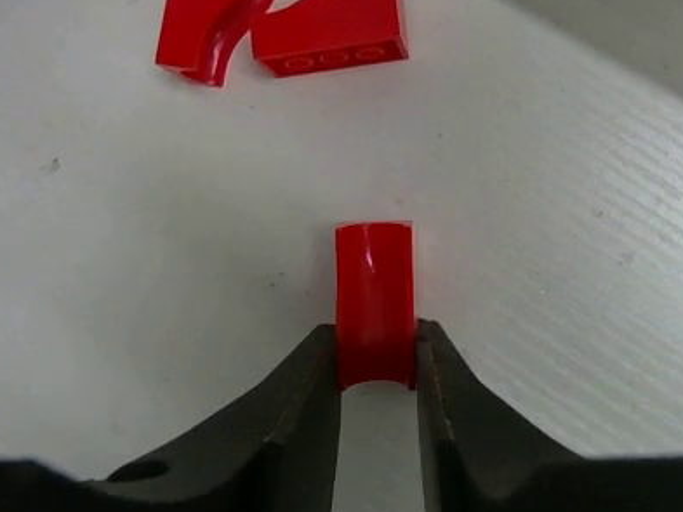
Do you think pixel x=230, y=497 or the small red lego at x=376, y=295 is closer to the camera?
pixel x=230, y=497
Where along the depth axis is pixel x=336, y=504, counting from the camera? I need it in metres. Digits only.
0.156
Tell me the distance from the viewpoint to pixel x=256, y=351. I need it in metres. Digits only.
0.160
